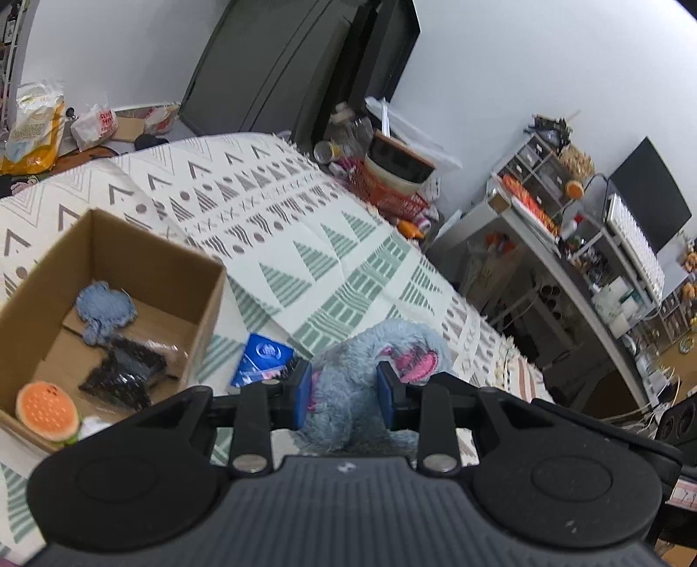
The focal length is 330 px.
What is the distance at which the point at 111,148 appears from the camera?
0.960m

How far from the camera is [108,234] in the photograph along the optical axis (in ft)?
0.799

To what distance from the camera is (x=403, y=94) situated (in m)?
0.951

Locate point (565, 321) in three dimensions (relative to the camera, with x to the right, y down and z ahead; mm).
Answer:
(766, 106, 935)

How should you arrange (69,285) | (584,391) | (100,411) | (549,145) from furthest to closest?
(584,391), (549,145), (69,285), (100,411)

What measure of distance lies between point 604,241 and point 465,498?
108.7 cm

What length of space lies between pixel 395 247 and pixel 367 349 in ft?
1.722

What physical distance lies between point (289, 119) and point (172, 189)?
0.938m

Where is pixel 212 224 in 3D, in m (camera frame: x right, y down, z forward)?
(-0.189, -0.095, 0.431)

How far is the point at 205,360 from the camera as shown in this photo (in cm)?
30.1

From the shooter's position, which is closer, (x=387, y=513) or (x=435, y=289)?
(x=387, y=513)

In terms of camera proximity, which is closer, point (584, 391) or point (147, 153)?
point (147, 153)

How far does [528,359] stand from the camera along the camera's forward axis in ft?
3.410

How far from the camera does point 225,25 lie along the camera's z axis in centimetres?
105.9

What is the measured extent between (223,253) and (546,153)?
2.889ft

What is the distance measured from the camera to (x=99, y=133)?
0.879m

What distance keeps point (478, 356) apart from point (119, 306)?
0.577 meters

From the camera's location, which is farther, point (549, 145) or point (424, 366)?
point (549, 145)

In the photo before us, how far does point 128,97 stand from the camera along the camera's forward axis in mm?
1006

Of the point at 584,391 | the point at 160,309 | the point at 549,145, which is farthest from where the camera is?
the point at 584,391

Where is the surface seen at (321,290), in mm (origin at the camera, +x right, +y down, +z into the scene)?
(-33, -1, 459)

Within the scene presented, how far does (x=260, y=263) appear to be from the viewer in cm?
43.2

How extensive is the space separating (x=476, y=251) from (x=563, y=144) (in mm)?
456
